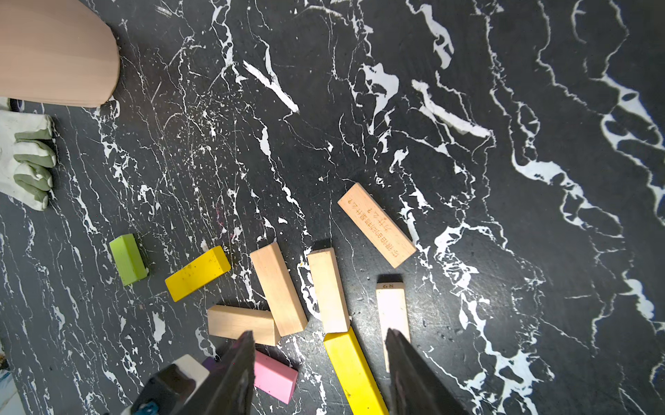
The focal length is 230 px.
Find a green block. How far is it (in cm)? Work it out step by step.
Location: (132, 271)
Edge pixels: (119, 236), (136, 280)
Apparent size = sqrt((136 - 119)^2 + (280 - 236)^2) = 47 px
Real size: about 6.0 cm
Distance from the camera = focal length * real size / apparent size = 230 * 6.0 / 47 = 29.4 cm
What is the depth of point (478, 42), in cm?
18.1
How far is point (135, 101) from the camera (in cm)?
30.2
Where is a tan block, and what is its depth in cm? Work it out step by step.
Location: (396, 247)
Edge pixels: (347, 192), (406, 258)
Apparent size = sqrt((406 - 347)^2 + (258 - 192)^2) = 89 px
Real size: about 7.5 cm
Distance from the camera = focal length * real size / apparent size = 230 * 7.5 / 89 = 19.4 cm
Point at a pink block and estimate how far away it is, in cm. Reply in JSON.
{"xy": [275, 376], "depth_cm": 25.4}
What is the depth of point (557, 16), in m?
0.166
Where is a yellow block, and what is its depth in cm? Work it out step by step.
Location: (343, 348)
Edge pixels: (339, 382), (369, 369)
Apparent size = sqrt((369 - 339)^2 + (382 - 369)^2) = 33 px
Real size: about 3.2 cm
Distance from the camera = focal length * real size / apparent size = 230 * 3.2 / 33 = 22.3 cm
